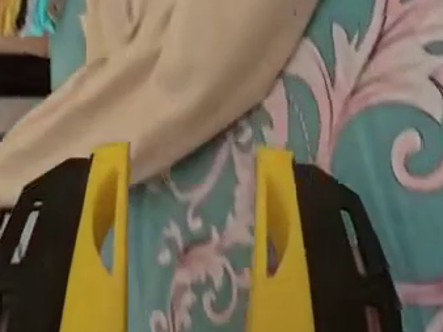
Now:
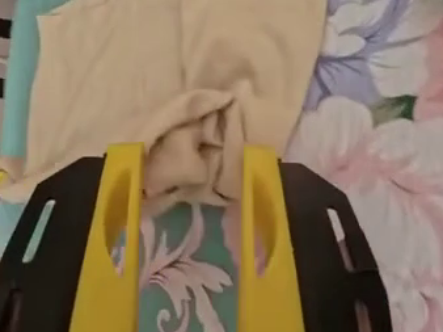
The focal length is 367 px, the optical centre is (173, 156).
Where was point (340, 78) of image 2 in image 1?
out of view
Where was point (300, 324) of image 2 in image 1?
on the gripper
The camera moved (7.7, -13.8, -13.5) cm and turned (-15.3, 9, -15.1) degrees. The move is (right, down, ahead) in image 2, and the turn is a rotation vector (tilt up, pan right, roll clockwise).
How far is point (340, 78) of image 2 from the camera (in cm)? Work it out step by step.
Match in image 1: out of view, so can't triangulate
Depth by eye ≈ 16.9 cm
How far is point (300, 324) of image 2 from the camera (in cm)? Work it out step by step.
Match in image 1: it moves with the camera, so can't triangulate
Depth by eye ≈ 6.6 cm
